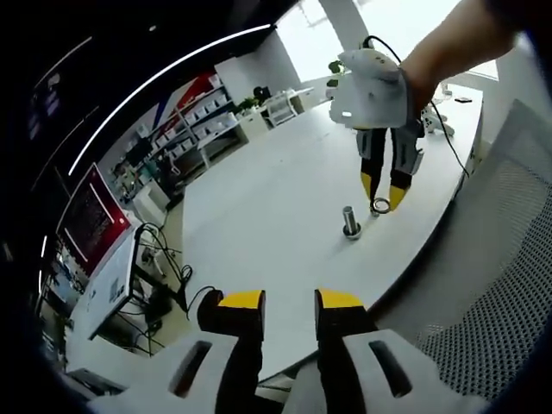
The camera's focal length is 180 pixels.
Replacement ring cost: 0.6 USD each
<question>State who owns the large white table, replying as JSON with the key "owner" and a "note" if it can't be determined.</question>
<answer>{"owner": null, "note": "The photo can't show who owns the table."}</answer>
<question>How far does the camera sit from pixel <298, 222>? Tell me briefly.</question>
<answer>Roughly 0.420 m.</answer>
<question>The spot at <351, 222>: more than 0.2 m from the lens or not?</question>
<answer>yes</answer>
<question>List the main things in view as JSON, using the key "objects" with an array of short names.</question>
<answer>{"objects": ["white table", "upright metal post", "ring", "hand-held gripper with yellow tips", "person's arm", "gripper jaws in the foreground", "grey mesh chair", "shelves", "ceiling light strips", "windows", "plants", "cables"]}</answer>
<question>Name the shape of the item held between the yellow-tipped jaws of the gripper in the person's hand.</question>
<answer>A round ring</answer>
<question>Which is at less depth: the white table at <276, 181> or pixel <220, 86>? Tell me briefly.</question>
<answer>the white table at <276, 181></answer>
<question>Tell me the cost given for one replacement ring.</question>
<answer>One replacement ring costs 0.6 USD.</answer>
